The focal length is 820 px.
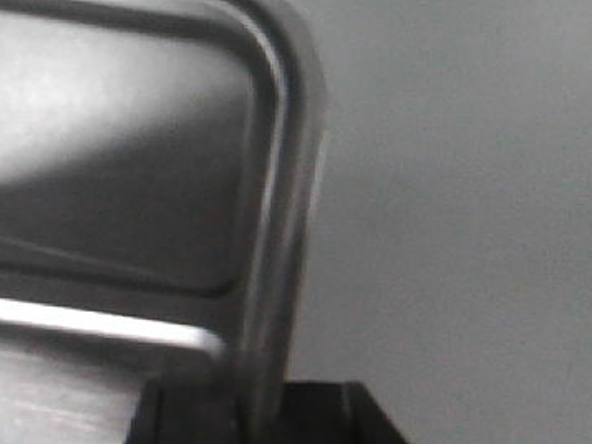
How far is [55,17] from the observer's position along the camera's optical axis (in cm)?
12.1

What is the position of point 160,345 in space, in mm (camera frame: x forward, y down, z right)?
(133, 20, -22)

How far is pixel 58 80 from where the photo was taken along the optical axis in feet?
0.414

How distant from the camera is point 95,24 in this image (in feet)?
0.398

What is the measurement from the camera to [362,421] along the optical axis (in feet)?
0.338

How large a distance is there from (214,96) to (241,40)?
10 mm

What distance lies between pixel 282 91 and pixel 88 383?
60mm

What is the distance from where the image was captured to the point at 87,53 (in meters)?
0.123

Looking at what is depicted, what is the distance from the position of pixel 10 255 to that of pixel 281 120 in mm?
52

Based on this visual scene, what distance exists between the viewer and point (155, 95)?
0.410ft

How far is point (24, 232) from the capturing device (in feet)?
0.436

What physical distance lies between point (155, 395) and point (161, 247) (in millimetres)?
28

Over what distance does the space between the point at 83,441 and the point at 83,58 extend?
0.215 ft

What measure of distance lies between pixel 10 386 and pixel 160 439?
0.050 m

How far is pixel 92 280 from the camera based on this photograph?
5.25 inches

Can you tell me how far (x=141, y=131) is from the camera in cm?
12.9

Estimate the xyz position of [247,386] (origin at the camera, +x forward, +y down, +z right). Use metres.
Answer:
(0.117, 0.024, -0.007)

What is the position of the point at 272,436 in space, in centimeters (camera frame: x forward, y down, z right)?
(10.3, 2.7, -0.3)
